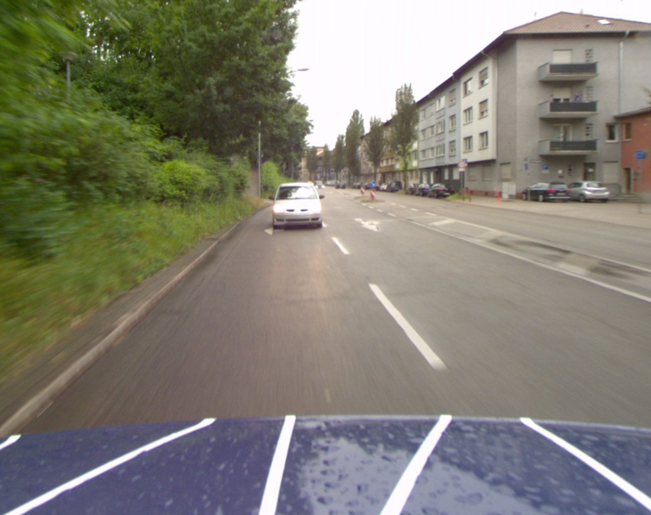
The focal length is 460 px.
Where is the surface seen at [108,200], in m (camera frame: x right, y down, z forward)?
(-4.19, -1.09, 8.48)

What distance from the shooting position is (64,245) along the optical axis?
5413mm

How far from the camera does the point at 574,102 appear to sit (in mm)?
36385

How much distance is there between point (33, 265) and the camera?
532 centimetres

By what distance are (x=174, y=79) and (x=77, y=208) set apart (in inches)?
485

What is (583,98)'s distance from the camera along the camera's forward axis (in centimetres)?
3630

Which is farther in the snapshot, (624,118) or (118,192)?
(624,118)

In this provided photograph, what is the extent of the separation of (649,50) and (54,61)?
146 feet

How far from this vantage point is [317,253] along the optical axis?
11.3 metres

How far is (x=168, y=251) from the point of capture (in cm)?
858

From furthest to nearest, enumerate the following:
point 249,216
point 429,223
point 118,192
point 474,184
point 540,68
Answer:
point 474,184 > point 540,68 > point 249,216 > point 429,223 > point 118,192

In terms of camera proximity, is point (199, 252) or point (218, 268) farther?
point (199, 252)

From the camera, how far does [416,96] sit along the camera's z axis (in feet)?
198

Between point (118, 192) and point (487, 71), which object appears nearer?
point (118, 192)

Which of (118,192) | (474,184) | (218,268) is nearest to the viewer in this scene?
(218,268)

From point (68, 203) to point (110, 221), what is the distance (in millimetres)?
1110

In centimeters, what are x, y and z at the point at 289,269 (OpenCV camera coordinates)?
(-77, 19, 932)

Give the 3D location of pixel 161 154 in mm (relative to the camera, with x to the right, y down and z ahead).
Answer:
(-5569, -3471, 14802)

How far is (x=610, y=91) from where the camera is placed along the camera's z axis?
119ft

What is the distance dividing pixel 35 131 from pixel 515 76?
38972 mm

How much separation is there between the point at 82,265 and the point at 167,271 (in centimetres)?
182

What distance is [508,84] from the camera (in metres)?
37.9

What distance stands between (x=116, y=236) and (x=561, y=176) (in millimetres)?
37671
